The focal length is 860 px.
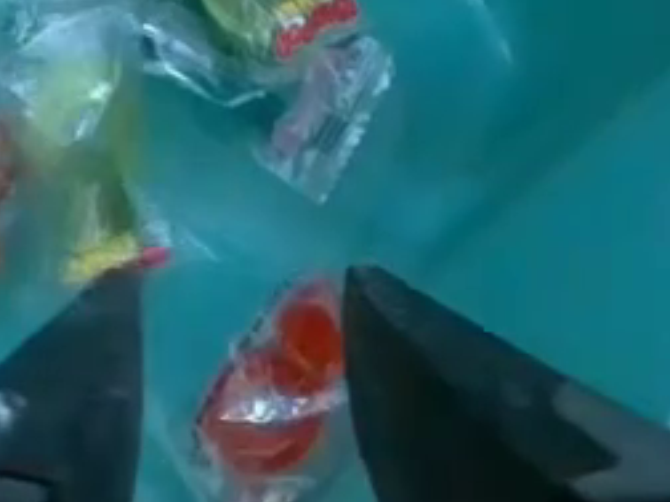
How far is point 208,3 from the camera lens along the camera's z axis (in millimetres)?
172

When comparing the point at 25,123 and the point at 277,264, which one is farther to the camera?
the point at 277,264

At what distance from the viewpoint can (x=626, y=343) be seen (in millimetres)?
146

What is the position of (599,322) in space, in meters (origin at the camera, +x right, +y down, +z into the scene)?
(0.042, 0.011, 0.153)

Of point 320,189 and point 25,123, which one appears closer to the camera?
point 25,123

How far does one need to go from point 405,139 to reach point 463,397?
129 millimetres

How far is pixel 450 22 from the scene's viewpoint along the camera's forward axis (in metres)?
0.205

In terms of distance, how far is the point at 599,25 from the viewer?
185 millimetres

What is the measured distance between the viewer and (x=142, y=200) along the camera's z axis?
0.588 ft

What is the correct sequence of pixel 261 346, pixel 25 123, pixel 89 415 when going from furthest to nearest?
pixel 261 346 → pixel 25 123 → pixel 89 415

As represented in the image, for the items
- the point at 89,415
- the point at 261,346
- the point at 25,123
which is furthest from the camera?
the point at 261,346

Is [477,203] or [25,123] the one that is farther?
[477,203]

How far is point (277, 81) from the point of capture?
17.9cm

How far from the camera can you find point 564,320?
6.28 inches

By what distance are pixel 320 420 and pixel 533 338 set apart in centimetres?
4.9

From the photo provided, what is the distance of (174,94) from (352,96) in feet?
0.130

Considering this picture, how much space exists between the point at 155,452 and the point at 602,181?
104 millimetres

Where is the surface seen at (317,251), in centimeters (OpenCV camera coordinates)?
(-0.4, 0.0, 19.6)

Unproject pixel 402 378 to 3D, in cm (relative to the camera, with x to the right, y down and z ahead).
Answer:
(0.6, 1.3, 9.1)

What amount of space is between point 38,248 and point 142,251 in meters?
0.021

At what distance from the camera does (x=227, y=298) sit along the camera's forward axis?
7.46 inches

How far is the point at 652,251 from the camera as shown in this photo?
0.153 m

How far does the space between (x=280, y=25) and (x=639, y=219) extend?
74 mm
